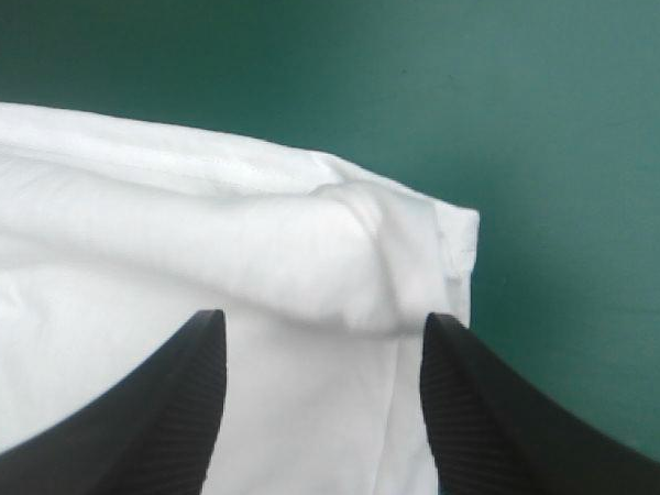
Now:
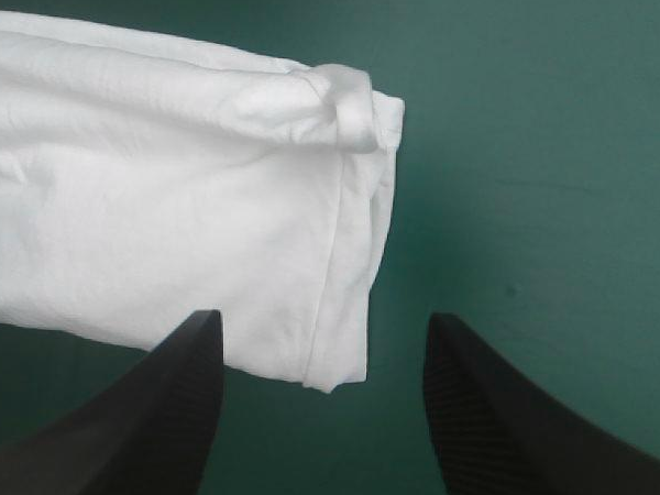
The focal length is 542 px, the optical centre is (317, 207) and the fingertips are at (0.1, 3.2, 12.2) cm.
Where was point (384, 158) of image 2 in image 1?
[455, 287]
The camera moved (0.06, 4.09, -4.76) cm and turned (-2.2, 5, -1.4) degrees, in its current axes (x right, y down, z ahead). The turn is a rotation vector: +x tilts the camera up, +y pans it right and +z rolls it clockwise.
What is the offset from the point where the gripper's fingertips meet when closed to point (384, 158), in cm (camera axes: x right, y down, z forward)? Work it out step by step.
Same point in image 1: (455, 287)
Lens distortion: small
Without the rotation = (455, 287) rotated by (2.2, -5, 1.4) degrees = (403, 267)
Disparity in y = 267 - 158 = 109 px
Pixels from centre = 267 - 207 = 60 px
Depth = (focal length * move down - pixels from centre * move ahead) / disparity = (542 * 4.09 - 60 * (-4.76)) / 109 = (2216.78 - (-285.6)) / 109 = 2502.38 / 109 = 23.0 cm
Right of the camera = (x - centre x) * depth / focal length = (384 - 317) * 23.0 / 542 = 2.8 cm
Down from the camera = (y - centre y) * depth / focal length = (158 - 207) * 23.0 / 542 = -2.1 cm
From the fingertips = (right, down, depth) - fingertips = (2.8, -2.1, 23.0) - (0.1, 3.2, 12.2) = (2.7, -5.3, 10.8) cm
Is that point where the fingertips would close? no
